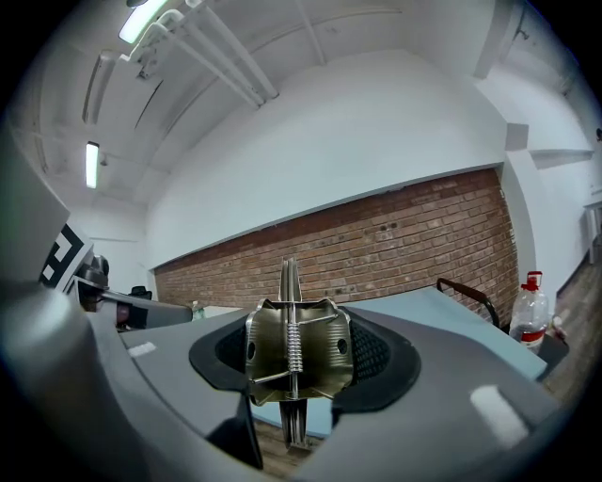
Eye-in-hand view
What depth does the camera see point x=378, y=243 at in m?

0.847 m

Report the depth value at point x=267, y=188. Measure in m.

1.029 m

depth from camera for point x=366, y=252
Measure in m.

0.873 m

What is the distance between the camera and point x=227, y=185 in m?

1.218 m

